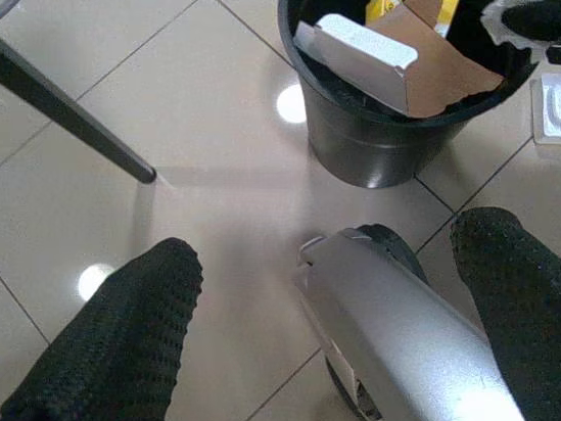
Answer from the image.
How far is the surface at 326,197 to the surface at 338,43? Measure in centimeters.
29.9 centimeters
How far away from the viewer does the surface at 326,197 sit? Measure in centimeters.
63.1 centimeters
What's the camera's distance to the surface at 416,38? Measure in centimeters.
44.9 centimeters
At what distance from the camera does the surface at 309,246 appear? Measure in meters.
0.336 meters
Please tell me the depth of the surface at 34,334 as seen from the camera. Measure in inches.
24.5 inches
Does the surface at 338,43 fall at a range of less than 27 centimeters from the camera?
No
